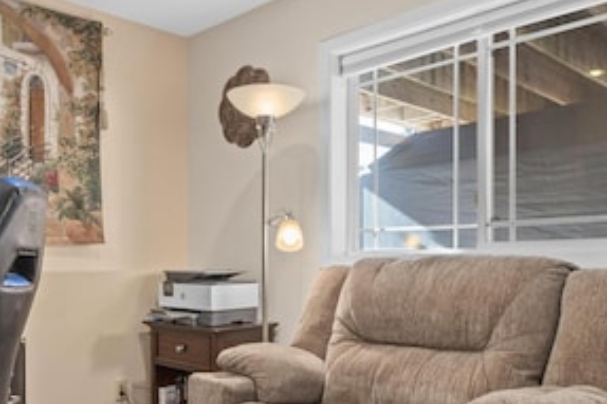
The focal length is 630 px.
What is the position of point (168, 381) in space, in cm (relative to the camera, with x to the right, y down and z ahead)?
(-76, 100, 335)

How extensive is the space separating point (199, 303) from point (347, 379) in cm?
102

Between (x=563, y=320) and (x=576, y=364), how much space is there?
158mm

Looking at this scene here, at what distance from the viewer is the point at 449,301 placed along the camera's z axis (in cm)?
230

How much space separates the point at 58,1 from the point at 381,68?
170 centimetres

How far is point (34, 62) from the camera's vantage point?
310 centimetres

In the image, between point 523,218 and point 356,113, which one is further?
point 356,113

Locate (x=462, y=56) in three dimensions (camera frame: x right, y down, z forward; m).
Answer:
(0.66, -0.62, 2.96)

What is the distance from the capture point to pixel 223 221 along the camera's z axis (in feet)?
11.9

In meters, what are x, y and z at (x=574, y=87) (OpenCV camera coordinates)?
(1.02, -0.43, 2.69)

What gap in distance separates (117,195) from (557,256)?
219cm

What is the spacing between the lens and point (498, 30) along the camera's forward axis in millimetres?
2836

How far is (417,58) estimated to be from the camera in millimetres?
3123

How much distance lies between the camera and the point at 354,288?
8.38 ft

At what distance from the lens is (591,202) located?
2.60m

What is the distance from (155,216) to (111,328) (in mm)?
714

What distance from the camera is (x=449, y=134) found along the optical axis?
9.88 ft

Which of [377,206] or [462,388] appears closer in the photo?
[462,388]

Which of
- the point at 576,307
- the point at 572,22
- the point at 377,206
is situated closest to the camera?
the point at 576,307

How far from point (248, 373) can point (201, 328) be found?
31.2 inches

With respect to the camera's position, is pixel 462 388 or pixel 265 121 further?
pixel 265 121

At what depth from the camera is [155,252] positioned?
142 inches

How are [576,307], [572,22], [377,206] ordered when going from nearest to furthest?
[576,307] < [572,22] < [377,206]
